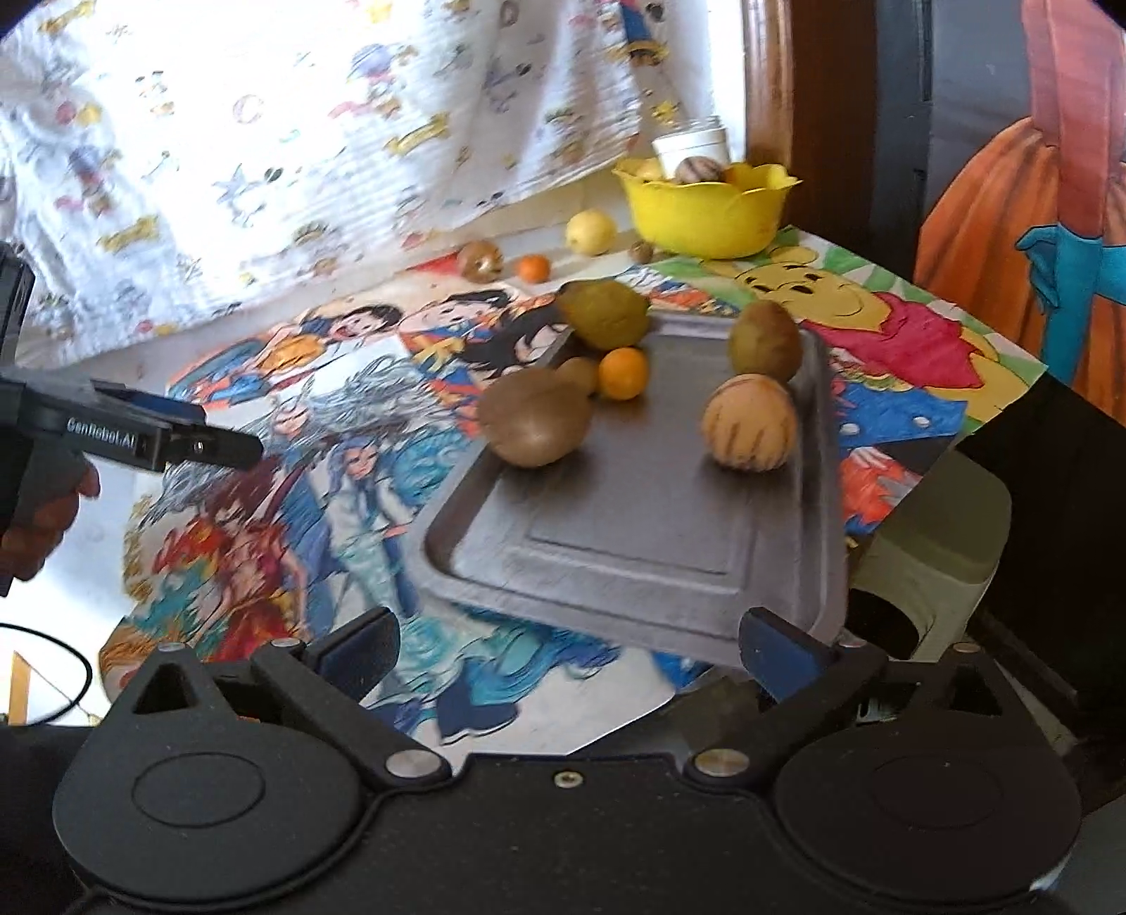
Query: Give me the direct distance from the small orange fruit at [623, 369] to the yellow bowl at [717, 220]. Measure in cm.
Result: 27.0 cm
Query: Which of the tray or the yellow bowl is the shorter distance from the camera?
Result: the tray
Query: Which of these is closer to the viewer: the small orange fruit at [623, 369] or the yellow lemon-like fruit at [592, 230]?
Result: the small orange fruit
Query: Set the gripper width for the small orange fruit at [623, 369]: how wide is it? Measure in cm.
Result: 3.2 cm
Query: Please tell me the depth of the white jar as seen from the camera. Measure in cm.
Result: 44.7 cm
